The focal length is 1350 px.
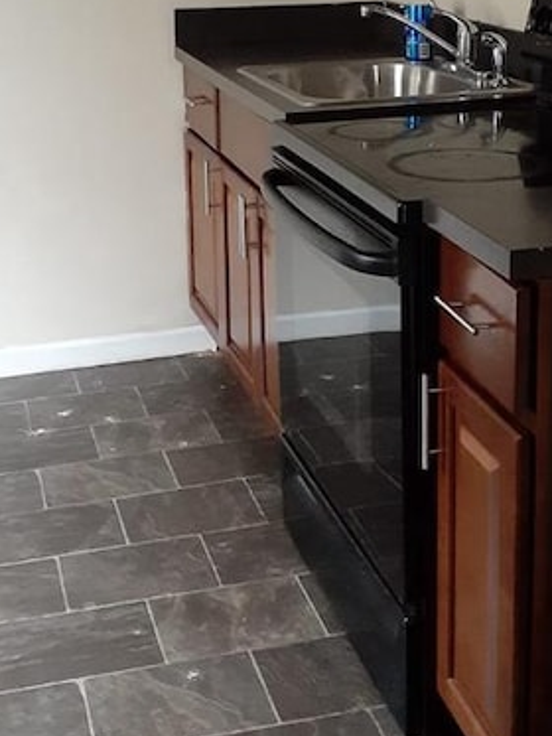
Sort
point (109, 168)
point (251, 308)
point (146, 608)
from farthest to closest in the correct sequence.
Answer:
point (109, 168) > point (251, 308) > point (146, 608)

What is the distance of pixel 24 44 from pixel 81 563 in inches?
58.6

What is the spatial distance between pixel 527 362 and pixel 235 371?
1916 mm

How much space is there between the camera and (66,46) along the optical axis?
360 cm

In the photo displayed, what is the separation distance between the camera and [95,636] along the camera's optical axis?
2.57 meters

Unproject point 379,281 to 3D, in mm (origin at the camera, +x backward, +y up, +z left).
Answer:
(-2060, 133, -159)

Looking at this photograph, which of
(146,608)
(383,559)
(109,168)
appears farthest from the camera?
(109,168)

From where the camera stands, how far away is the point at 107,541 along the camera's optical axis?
2.91m

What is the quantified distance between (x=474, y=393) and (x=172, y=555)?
1.17 metres

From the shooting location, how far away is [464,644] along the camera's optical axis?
6.52 feet

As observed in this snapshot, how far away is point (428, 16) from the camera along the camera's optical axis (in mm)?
3238

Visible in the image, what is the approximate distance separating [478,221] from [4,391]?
2.26 meters

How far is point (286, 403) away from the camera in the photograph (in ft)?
9.22

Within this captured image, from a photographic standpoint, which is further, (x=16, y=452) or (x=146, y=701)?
(x=16, y=452)

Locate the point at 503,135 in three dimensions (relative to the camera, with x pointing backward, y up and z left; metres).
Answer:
(-2.36, 0.41, -0.41)

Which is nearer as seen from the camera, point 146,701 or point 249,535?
point 146,701

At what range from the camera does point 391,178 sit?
79.5 inches

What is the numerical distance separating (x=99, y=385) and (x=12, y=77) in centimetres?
87

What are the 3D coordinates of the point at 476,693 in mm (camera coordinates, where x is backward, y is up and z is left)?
(-1965, -452, -282)

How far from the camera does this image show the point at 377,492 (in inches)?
87.0

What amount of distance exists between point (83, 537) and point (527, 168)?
1.35 meters

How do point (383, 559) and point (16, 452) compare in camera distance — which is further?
point (16, 452)

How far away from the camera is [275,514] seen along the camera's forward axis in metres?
2.99
